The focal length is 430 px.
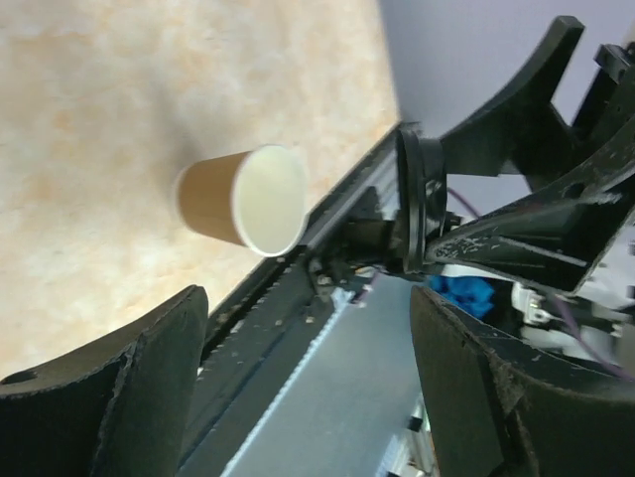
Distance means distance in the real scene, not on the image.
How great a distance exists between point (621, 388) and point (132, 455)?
0.089 m

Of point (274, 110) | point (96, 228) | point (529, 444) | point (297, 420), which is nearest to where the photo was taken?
point (529, 444)

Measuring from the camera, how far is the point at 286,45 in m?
0.473

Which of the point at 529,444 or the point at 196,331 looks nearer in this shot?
the point at 529,444

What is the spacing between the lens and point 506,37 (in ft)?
2.112

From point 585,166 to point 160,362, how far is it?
0.196m

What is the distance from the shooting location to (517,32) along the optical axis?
63.4 centimetres

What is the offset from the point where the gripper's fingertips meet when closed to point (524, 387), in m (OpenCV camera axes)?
(0.037, 0.005, -0.079)

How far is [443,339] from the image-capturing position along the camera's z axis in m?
0.111

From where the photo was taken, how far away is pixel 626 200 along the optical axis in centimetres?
19.1

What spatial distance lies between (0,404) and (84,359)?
3.4cm

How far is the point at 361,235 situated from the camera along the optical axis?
55.7 centimetres

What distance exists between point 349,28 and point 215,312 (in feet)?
1.362

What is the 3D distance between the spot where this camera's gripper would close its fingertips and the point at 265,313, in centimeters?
34.0

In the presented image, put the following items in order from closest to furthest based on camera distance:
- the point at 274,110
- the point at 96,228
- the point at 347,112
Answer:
the point at 96,228, the point at 274,110, the point at 347,112

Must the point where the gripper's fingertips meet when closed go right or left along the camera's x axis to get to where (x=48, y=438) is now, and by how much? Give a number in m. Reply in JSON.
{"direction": "left", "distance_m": 0.034}

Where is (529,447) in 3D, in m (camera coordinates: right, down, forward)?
(0.034, 0.033, 0.068)

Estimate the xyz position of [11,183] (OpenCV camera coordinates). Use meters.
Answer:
(-0.194, -0.035, 0.264)

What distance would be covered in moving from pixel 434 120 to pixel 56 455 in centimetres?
79.8

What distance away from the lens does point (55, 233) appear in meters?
0.288

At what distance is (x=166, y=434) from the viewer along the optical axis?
0.106 meters

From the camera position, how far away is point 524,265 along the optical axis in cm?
23.3

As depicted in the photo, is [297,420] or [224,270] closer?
[224,270]

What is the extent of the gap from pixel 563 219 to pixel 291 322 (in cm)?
35.7

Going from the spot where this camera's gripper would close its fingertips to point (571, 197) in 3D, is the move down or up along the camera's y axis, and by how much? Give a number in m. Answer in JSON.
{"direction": "up", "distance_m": 0.038}

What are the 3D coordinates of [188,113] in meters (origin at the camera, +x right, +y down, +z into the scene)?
(-0.114, -0.109, 0.372)

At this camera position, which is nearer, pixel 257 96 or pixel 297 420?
pixel 257 96
